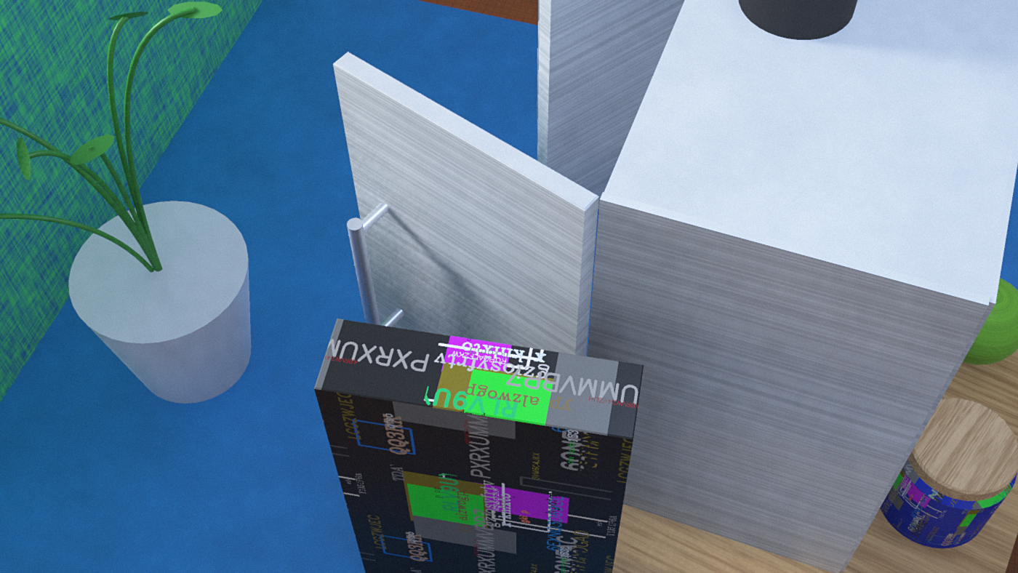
Can you tell how far the jar at (953,475) is from the camera? Use mm.
Answer: 875 millimeters
How far from the camera would you say the spot at pixel (5,448) is? Use mm.
Answer: 1008 millimeters
Is the spot at pixel (570,454) nearer to the point the photo was taken from than the spot at pixel (252,250)? Answer yes or no.
Answer: yes
Based on this photo, what's the distance between the box at (477,451) and the jar at (953,475)? Use mm.
Answer: 379 millimeters
How far from the camera would you say the spot at pixel (847,508) is? Use mm.
Answer: 849 millimeters
